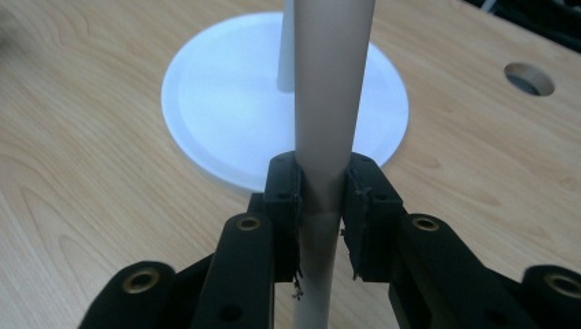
Question: Who's closer to the camera, the surface at (265, 167) or the grey handle near (329, 103)? Format: JSON
Answer: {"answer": "grey handle near (329, 103)"}

Question: Guess how far the surface at (174, 233) is from the lens. Use mm. Format: JSON
Answer: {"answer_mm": 195}

Question: Kindly provide the distance between the surface at (22, 310) and the grey handle near (329, 103). Use mm. Format: JSON
Answer: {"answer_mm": 208}

Question: I'm wondering how far the surface at (517, 118) is from the surface at (167, 192). Use mm. Format: JSON
Answer: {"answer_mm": 309}

